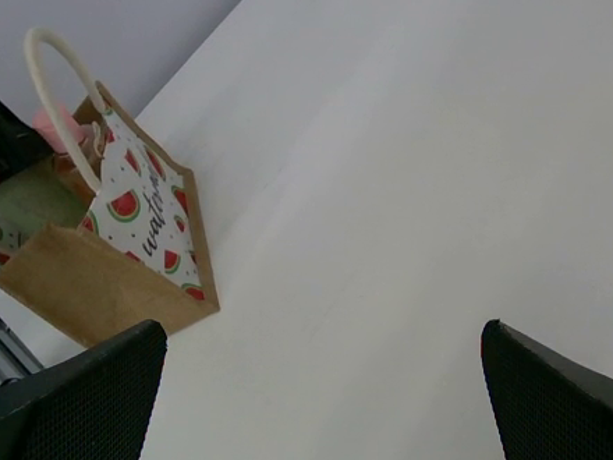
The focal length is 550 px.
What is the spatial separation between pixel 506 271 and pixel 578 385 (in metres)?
0.36

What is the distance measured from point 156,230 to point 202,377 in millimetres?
144

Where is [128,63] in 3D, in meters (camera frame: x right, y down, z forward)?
(-0.258, -0.241, 0.817)

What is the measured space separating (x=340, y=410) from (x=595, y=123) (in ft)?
1.09

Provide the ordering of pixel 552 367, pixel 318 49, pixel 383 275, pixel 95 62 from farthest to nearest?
pixel 95 62, pixel 318 49, pixel 383 275, pixel 552 367

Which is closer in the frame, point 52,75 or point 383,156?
point 383,156

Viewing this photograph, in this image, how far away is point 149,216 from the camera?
1.698 ft

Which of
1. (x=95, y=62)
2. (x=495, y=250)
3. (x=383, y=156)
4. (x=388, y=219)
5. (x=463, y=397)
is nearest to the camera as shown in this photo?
(x=463, y=397)

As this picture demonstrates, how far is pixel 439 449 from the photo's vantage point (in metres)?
0.38

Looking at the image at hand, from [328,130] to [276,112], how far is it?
0.301 ft

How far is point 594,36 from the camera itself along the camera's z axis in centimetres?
52.9

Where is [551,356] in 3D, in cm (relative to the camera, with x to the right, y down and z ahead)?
(5.2, 2.7, 11.2)

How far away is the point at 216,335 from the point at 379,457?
0.674ft

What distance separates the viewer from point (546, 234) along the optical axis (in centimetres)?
43.3

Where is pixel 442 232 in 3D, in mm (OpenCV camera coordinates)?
(120, 2, 479)

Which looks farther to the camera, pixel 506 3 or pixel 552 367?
pixel 506 3

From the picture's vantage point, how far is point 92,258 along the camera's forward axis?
0.46 m

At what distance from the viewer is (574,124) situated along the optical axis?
0.48m

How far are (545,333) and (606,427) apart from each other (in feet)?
1.12

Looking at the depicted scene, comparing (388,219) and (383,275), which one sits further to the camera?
(388,219)

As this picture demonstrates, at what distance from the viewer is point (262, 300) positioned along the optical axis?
1.716 feet

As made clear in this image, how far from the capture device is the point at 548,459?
10.0 centimetres

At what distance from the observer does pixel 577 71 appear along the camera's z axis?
0.51 meters
